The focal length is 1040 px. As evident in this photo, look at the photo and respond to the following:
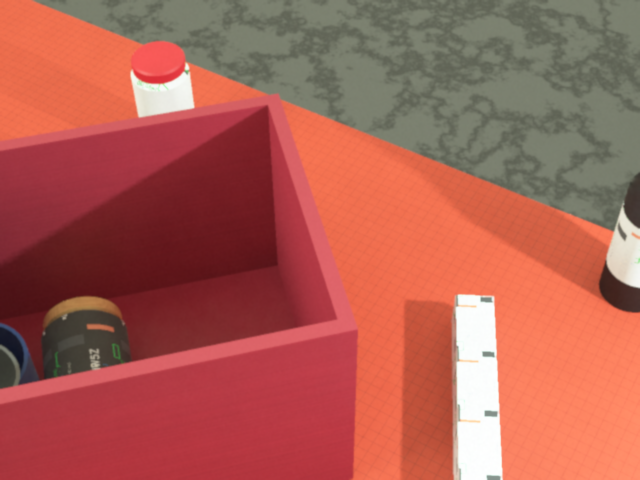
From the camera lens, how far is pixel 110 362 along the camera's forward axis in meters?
0.892

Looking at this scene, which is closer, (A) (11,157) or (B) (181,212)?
(A) (11,157)

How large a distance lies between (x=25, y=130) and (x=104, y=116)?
9.1cm

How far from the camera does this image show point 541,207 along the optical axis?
3.630ft

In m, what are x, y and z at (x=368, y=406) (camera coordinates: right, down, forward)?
(0.044, 0.152, 0.946)

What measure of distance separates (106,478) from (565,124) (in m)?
1.988

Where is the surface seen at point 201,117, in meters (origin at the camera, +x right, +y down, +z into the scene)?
(-0.101, -0.104, 0.881)

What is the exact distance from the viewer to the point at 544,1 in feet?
9.511

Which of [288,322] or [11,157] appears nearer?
[11,157]

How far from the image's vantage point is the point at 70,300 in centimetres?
93.2

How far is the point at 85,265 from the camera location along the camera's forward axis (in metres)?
0.983

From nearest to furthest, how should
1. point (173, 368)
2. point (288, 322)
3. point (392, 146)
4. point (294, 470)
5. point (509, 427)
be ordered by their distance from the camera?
point (173, 368), point (294, 470), point (509, 427), point (288, 322), point (392, 146)

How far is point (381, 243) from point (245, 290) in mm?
152

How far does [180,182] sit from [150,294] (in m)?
0.150

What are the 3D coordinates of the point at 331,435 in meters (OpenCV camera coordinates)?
(0.009, 0.158, 0.834)

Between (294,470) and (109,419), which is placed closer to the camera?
(109,419)

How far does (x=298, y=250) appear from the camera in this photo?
875mm

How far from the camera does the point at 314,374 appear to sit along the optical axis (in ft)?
2.500

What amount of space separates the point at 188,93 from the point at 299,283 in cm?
29.4

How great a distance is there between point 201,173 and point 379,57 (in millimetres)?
1882

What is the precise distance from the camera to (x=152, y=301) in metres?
1.024

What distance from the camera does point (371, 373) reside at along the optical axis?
97.0cm

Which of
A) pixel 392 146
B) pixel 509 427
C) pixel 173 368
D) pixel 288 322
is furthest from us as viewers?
pixel 392 146
